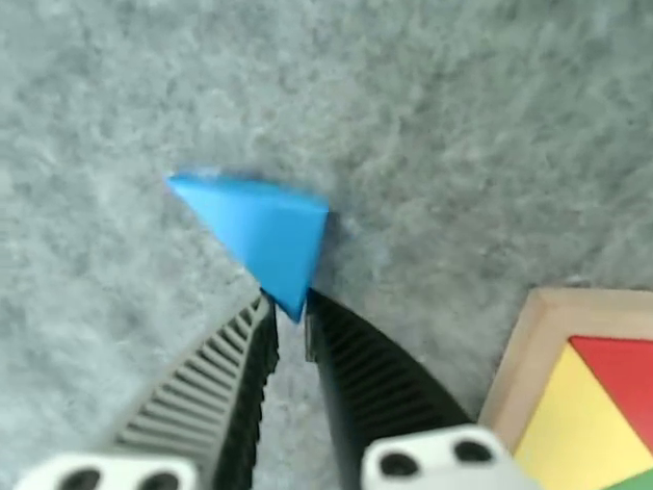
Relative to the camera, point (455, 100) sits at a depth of 9.9 centimetres.
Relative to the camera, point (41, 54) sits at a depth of 9.2 centimetres.
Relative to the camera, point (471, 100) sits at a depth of 9.9 centimetres.
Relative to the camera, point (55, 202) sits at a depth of 10.7 centimetres.
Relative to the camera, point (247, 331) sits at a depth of 10.3 centimetres.
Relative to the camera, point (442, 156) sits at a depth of 10.5 centimetres.
